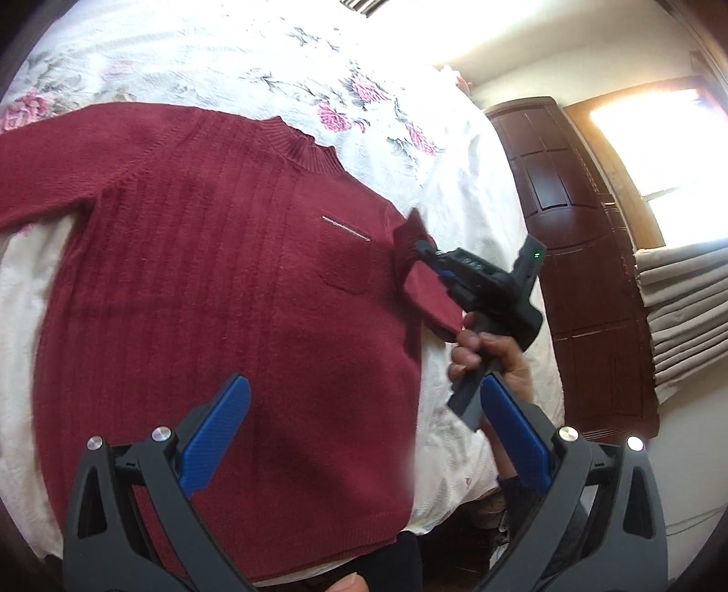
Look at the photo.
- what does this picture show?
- a dark red knit sweater lies on a bed with a floral white sheet, while a hand holds a black gripper device over one of its sleeves, with a wooden headboard and a bright window off to the side.
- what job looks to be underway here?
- someone seems to be folding a sweater on a bed using hand-held grippers.
- depth from camera for the surface at column 559, row 128
- 101.1 cm
- Estimate how far from the lens the sweater at column 204, row 296 is.
- 23.2 cm
- Is the surface at column 451, row 312 set back farther from the camera than the chest pocket at column 347, row 259?
- Yes
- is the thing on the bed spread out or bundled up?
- mostly spread out flat
